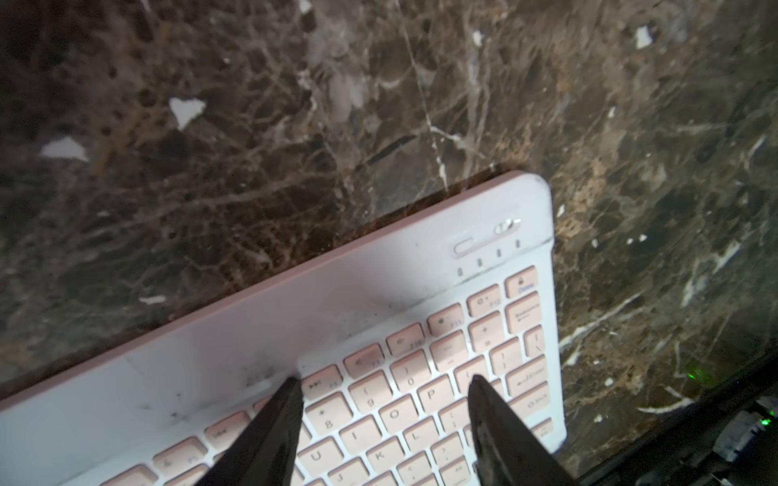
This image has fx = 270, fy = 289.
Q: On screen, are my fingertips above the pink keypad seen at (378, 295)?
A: No
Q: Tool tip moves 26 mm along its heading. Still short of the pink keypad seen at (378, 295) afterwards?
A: No
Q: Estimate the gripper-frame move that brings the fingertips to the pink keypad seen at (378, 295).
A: 2 mm to the left; 30 mm up; 12 mm forward
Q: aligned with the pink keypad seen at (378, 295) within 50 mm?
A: Yes
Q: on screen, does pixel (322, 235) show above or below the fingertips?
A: Above
